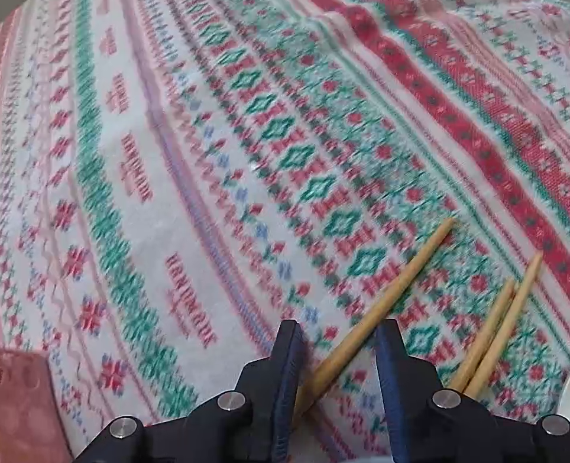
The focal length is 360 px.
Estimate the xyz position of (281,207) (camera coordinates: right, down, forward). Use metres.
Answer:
(-0.001, -0.010, 0.148)

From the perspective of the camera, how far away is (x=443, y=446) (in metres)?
0.062

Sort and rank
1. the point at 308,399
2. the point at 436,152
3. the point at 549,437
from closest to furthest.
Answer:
the point at 549,437
the point at 308,399
the point at 436,152

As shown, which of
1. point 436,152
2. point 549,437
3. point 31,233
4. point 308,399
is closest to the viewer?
point 549,437

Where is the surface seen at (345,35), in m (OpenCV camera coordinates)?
(0.029, -0.104, 0.171)

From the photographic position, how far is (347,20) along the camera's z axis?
0.561ft

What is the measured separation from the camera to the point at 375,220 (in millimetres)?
140

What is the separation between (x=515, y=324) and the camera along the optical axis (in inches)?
4.57

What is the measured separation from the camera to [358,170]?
0.147m

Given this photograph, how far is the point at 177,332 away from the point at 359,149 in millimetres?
107

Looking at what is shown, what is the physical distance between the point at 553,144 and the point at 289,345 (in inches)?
5.91

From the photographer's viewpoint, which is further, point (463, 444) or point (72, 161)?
point (72, 161)

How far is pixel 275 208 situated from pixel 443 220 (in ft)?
0.223

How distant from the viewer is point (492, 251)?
127mm

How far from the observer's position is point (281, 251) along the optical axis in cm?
14.2

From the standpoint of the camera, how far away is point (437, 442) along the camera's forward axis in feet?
0.207

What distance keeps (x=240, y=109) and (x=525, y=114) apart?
0.140 m

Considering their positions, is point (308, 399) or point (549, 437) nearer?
point (549, 437)

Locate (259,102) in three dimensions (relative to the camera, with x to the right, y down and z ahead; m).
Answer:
(-0.014, -0.062, 0.169)

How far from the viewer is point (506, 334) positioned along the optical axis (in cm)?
11.4

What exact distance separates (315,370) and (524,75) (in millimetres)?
178

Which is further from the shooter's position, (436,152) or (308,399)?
(436,152)

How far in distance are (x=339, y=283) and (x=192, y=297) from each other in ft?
0.194
